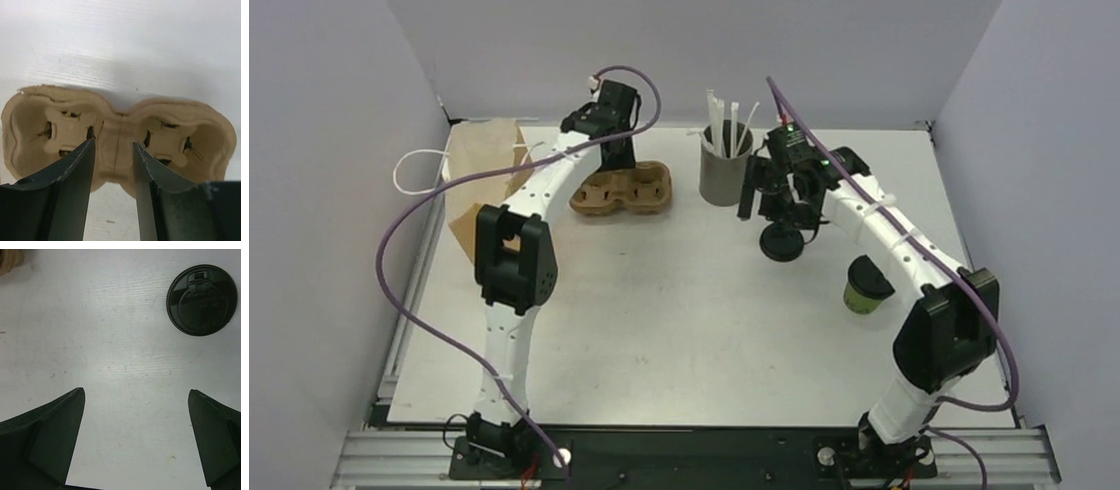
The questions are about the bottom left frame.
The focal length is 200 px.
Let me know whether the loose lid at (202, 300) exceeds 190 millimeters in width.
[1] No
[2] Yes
1

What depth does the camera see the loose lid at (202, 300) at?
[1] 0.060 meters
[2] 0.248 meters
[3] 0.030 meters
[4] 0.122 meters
2

